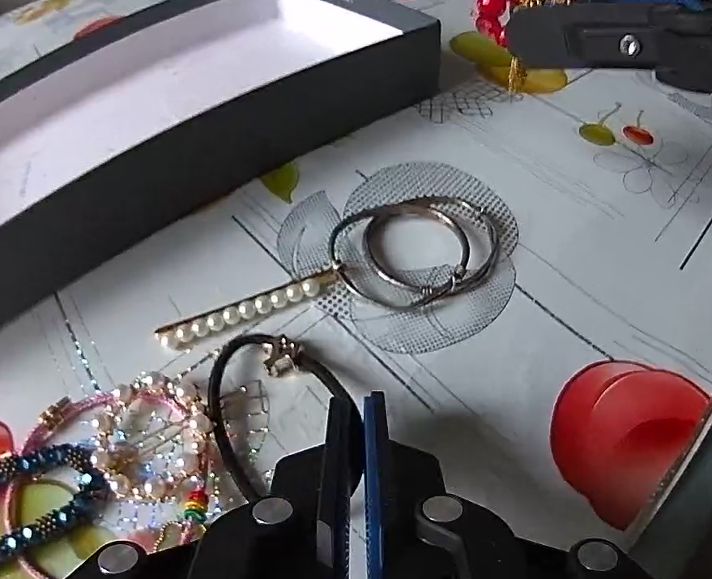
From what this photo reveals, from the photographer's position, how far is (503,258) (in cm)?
17.2

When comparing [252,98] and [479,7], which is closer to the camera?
[479,7]

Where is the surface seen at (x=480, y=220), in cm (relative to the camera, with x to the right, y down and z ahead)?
(4.7, -2.6, 18.4)

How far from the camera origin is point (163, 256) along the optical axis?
182 millimetres

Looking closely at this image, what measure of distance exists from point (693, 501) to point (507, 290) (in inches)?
3.64

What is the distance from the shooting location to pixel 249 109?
0.179 metres

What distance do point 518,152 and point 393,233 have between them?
0.252 ft

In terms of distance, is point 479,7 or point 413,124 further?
point 413,124

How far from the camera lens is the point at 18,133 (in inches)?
9.95

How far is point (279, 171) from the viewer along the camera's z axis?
20.9 centimetres

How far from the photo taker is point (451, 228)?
0.576 ft

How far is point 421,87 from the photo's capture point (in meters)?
0.230

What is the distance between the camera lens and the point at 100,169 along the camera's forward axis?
0.154 m

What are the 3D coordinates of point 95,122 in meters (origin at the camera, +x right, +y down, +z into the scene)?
(-0.149, -0.096, 0.247)

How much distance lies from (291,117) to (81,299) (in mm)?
111

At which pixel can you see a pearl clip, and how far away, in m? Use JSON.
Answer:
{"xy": [246, 310], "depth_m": 0.160}

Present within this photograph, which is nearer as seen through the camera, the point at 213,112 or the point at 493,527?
the point at 493,527

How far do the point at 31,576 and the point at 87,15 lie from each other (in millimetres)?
506

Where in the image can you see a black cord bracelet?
(230,396)
